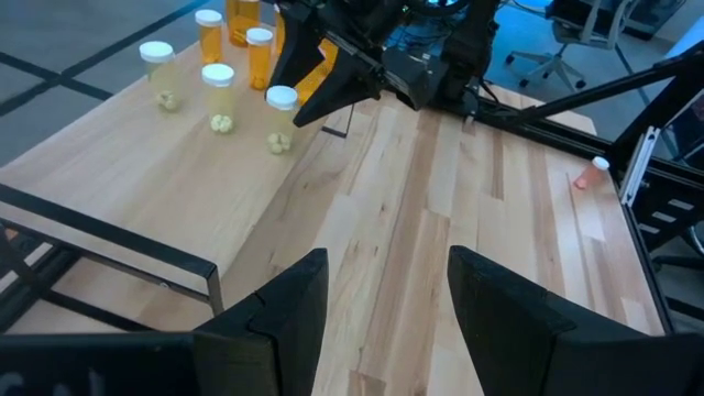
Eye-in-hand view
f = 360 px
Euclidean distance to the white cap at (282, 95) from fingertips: 0.24 m
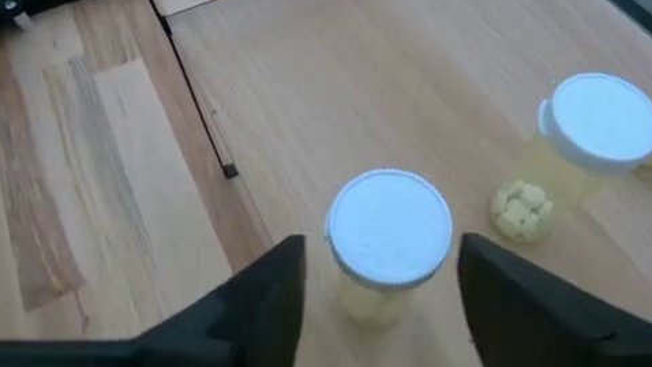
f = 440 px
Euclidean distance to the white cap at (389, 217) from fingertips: 0.02 m
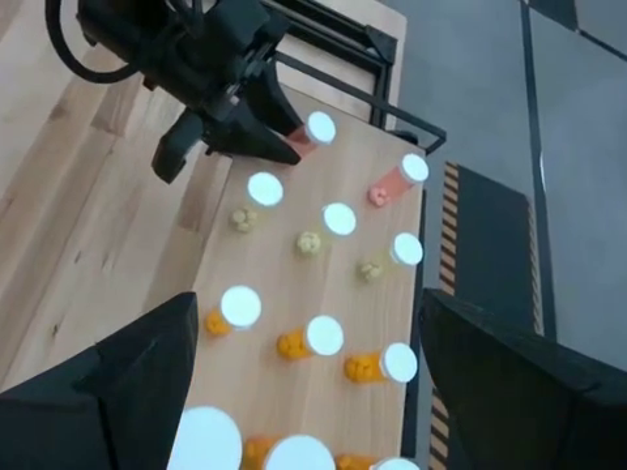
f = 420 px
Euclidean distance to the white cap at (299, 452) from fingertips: 0.17 m
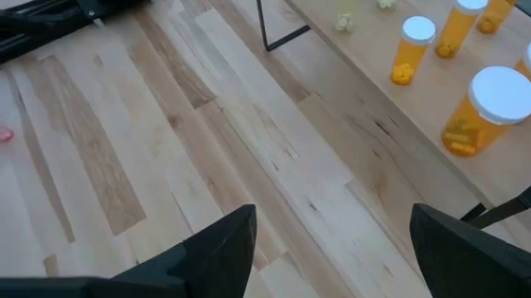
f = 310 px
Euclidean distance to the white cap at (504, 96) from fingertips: 0.18 m
